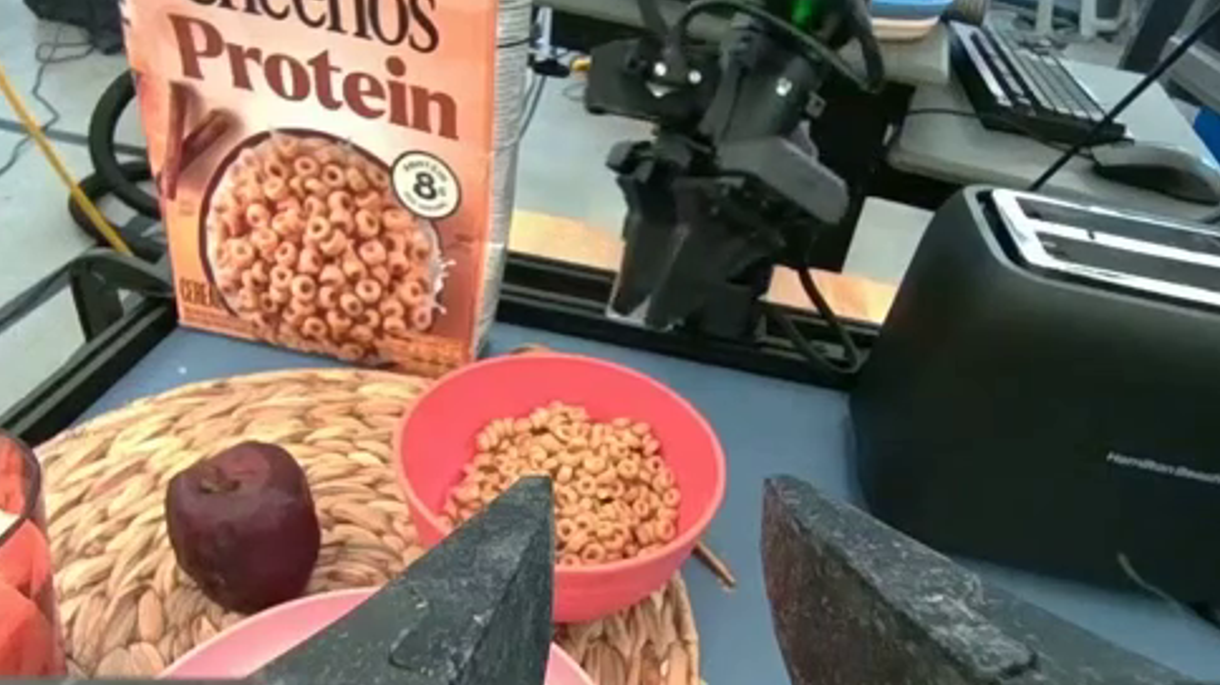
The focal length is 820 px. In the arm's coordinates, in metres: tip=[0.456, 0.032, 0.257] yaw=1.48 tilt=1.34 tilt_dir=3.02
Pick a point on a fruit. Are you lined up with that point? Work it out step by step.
Fruit: at (240, 507)
Where the gripper would land, going straight down: below the image
Gap right in the image ≈ -0.136 m
Gap up in the image ≈ 0.161 m
Image right, in the arm's axes = (cos(yaw), sin(yaw)) = (cos(1.48), sin(1.48)) = (0.091, 0.996)
Image up, in the arm's axes = (-sin(yaw), cos(yaw)) = (-0.996, 0.091)
Move = gap right * image right + gap up * image up = -0.136 * (0.091, 0.996) + 0.161 * (-0.996, 0.091) = (-0.173, -0.121) m
New position = tip + move = (0.456, 0.032) + (-0.173, -0.121) = (0.283, -0.089) m
Length of the move = sqrt((-0.173)^2 + (-0.121)^2) = 0.211 m
Lined up (within 0.02 m)? 0.211 >= 0.02, so no
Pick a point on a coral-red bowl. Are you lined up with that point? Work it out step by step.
Coral-red bowl: at (497, 389)
Where the gripper would land, going straight down: below the image
Gap right in the image ≈ -0.043 m
Gap up in the image ≈ 0.268 m
Image right, in the arm's axes = (cos(yaw), sin(yaw)) = (cos(1.48), sin(1.48)) = (0.091, 0.996)
Image up, in the arm's axes = (-sin(yaw), cos(yaw)) = (-0.996, 0.091)
Move = gap right * image right + gap up * image up = -0.043 * (0.091, 0.996) + 0.268 * (-0.996, 0.091) = (-0.271, -0.018) m
New position = tip + move = (0.456, 0.032) + (-0.271, -0.018) = (0.185, 0.014) m
Length of the move = sqrt((-0.271)^2 + (-0.018)^2) = 0.272 m
Lined up (within 0.02 m)? 0.272 >= 0.02, so no
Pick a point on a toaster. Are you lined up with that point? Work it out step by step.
Toaster: at (1125, 394)
Where the gripper would land, going straight down: below the image
Gap right in the image ≈ 0.249 m
Gap up in the image ≈ 0.230 m
Image right, in the arm's axes = (cos(yaw), sin(yaw)) = (cos(1.48), sin(1.48)) = (0.091, 0.996)
Image up, in the arm's axes = (-sin(yaw), cos(yaw)) = (-0.996, 0.091)
Move = gap right * image right + gap up * image up = 0.249 * (0.091, 0.996) + 0.230 * (-0.996, 0.091) = (-0.206, 0.269) m
New position = tip + move = (0.456, 0.032) + (-0.206, 0.269) = (0.250, 0.301) m
Length of the move = sqrt((-0.206)^2 + 0.269^2) = 0.339 m
Lined up (within 0.02 m)? 0.339 >= 0.02, so no
